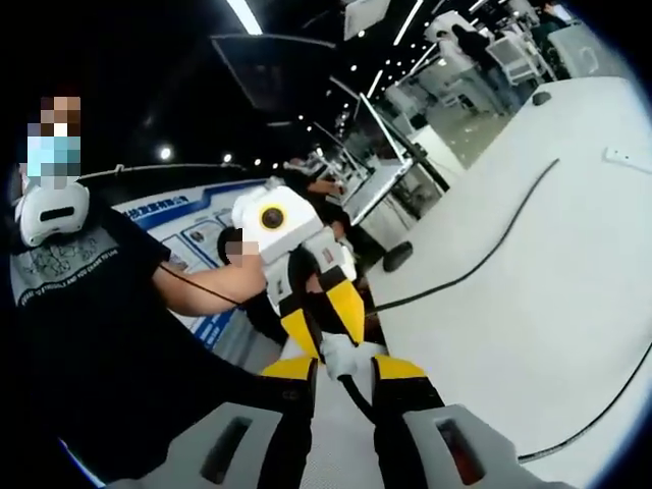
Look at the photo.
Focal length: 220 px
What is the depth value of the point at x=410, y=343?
0.335 m

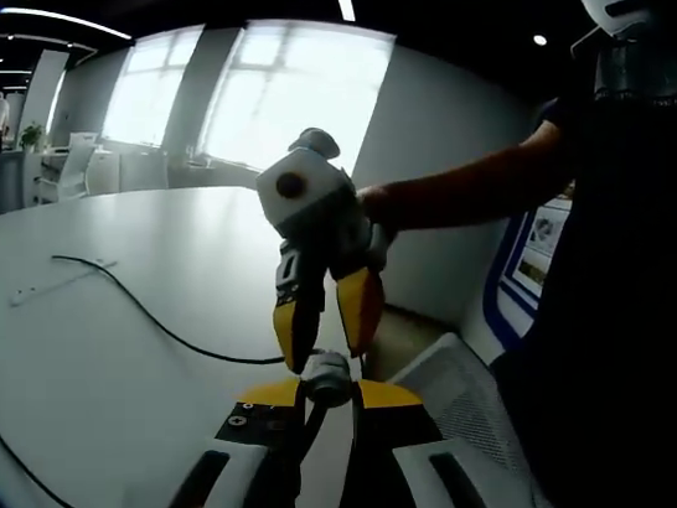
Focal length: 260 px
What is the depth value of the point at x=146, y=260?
0.505 m

